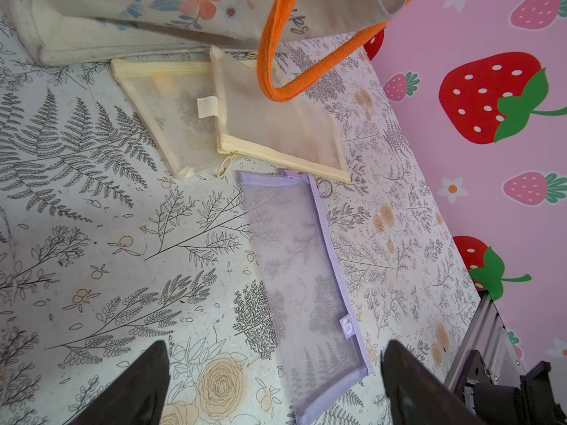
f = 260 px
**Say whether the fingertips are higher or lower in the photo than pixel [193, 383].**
higher

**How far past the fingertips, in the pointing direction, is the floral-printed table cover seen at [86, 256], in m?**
0.080 m

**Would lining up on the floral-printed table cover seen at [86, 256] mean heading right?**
nope

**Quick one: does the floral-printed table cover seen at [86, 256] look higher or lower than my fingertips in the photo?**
higher

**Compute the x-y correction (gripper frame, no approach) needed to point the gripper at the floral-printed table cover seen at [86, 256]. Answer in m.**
0.134 m left, 0.022 m down

